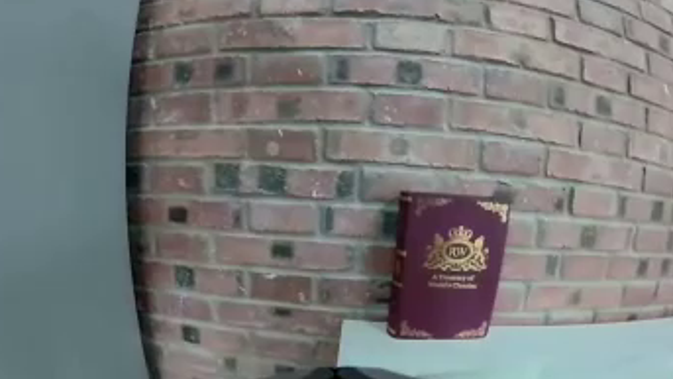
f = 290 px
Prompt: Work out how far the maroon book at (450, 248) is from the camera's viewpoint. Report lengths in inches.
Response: 15.6 in

